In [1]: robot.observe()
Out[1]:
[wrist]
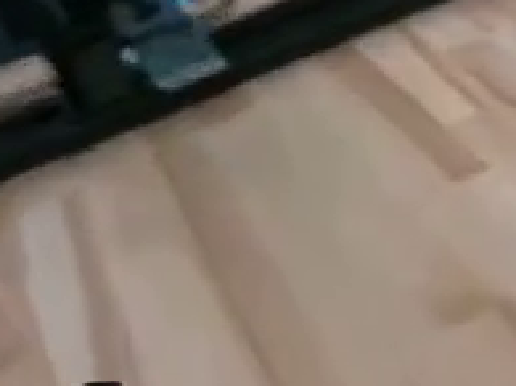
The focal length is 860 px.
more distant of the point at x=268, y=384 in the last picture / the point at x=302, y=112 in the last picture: the point at x=302, y=112 in the last picture
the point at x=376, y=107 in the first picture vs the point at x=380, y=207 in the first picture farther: the point at x=376, y=107 in the first picture
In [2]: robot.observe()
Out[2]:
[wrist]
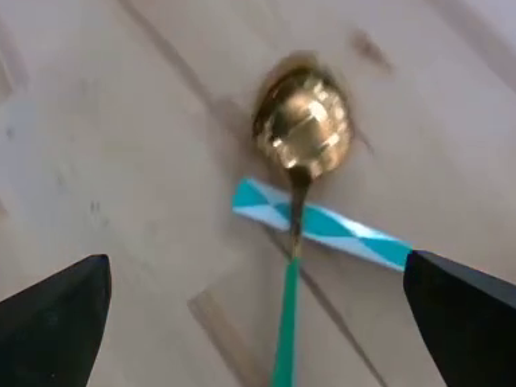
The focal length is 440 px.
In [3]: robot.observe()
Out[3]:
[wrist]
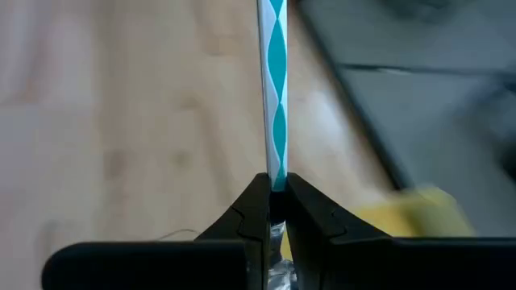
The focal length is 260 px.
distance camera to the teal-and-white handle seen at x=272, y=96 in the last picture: 10.0 cm
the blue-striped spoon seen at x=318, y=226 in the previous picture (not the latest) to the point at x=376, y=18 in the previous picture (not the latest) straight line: 10.1 cm
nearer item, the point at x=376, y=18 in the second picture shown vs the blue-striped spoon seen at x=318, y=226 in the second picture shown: the blue-striped spoon seen at x=318, y=226 in the second picture shown
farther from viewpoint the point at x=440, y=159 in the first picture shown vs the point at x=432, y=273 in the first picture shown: the point at x=440, y=159 in the first picture shown
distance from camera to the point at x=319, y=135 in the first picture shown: 56.1 cm
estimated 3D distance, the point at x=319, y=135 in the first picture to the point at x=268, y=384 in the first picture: 20.6 cm
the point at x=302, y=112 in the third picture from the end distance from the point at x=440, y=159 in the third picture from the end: 12.0 cm
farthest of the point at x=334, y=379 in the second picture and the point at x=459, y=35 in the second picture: the point at x=459, y=35 in the second picture
